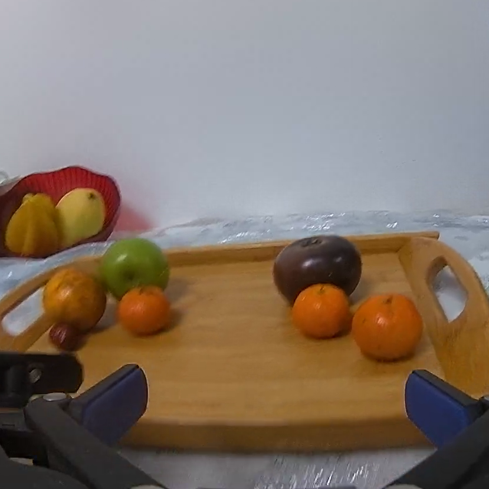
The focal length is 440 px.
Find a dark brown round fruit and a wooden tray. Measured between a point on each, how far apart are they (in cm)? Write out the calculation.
Dark brown round fruit: pixel (317, 259), depth ≈ 31.3 cm
Wooden tray: pixel (235, 379), depth ≈ 25.8 cm
Difference across the image ≈ 9.0 cm
Depth difference = 31.3 - 25.8 = 5.5 cm
Straight-line distance = √(difference across the image² + depth difference²) = √(9.0² + 5.5²) = 10.5 cm
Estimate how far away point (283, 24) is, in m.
0.637
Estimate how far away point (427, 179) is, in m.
0.707
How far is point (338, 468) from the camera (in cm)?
19.1
